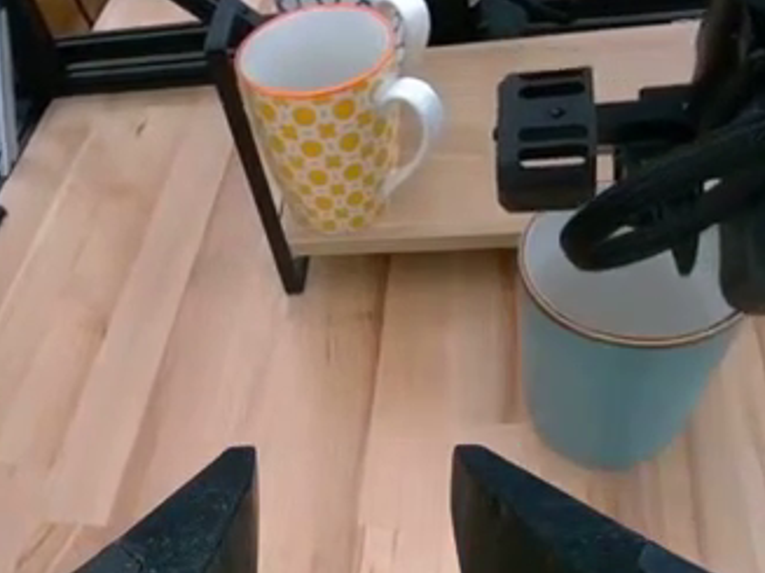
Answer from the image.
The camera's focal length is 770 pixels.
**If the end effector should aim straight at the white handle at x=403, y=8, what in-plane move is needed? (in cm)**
5.2 to the right, 8.2 up

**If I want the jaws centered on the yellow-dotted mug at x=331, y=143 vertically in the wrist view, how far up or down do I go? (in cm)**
1.4 up

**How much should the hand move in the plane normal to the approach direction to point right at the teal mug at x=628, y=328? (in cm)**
12.0 to the right, 4.3 down

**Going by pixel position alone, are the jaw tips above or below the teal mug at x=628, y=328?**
below

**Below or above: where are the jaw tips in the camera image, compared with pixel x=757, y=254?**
below

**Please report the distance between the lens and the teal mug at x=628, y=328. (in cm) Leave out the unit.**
29.6

